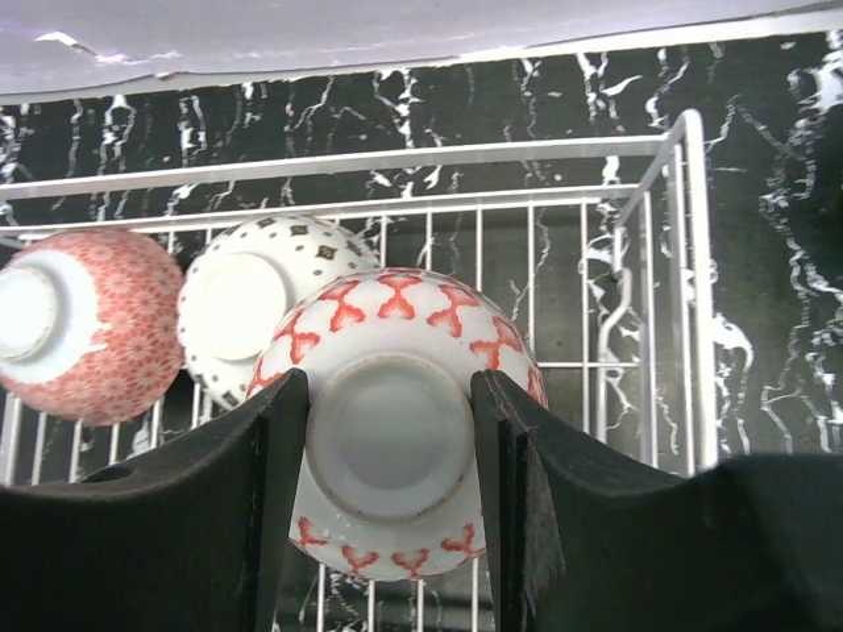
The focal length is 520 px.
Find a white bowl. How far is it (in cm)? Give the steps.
Pixel: (265, 263)
Edge pixels: (186, 360), (326, 222)
Size in pixels = √((326 − 186)² + (360 − 222)²) = 197 px
Physical size ≈ 9.4 cm
Distance from the camera = focal length × physical size / size in pixels = 520 × 9.4 / 197 = 24.8 cm
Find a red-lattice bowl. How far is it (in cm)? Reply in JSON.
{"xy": [88, 342], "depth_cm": 25.3}
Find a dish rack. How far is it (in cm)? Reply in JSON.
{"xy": [646, 217], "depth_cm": 24.5}
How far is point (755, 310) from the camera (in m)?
0.283
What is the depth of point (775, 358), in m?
0.278
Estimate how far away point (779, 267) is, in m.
0.283
